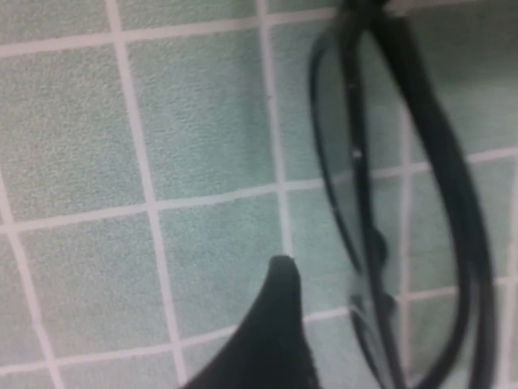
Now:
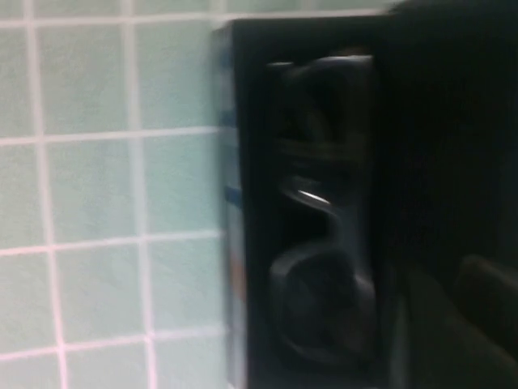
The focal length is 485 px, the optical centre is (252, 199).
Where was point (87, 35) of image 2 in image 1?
out of view
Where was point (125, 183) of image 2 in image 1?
out of view
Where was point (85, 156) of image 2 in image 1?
out of view
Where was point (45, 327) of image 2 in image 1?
out of view
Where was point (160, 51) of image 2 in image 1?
out of view
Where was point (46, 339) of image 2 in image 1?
out of view
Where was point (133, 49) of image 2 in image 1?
out of view
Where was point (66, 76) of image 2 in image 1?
out of view
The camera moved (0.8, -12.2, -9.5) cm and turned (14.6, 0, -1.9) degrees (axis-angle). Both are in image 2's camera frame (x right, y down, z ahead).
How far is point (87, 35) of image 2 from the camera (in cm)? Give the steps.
In image 1: out of view, so can't triangulate
Depth ≈ 20.6 cm
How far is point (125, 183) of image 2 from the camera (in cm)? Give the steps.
In image 1: out of view, so can't triangulate
Depth ≈ 21.8 cm
